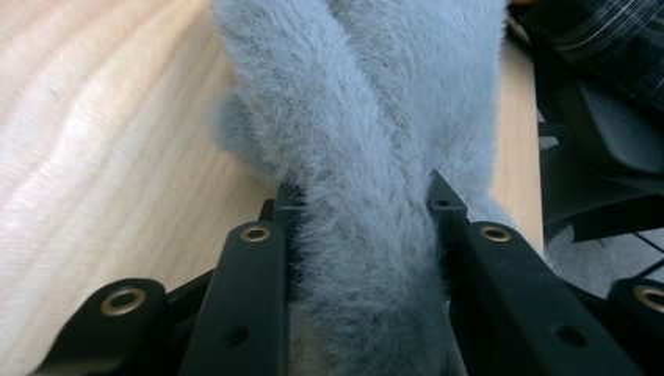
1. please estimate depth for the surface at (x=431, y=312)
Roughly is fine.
about 8 cm
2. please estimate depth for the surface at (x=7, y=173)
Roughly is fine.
about 10 cm
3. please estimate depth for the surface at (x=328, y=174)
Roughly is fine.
about 9 cm
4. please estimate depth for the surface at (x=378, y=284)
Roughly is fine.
about 8 cm
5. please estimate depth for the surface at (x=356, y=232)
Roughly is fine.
about 8 cm
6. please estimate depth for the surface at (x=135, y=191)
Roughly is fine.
about 12 cm
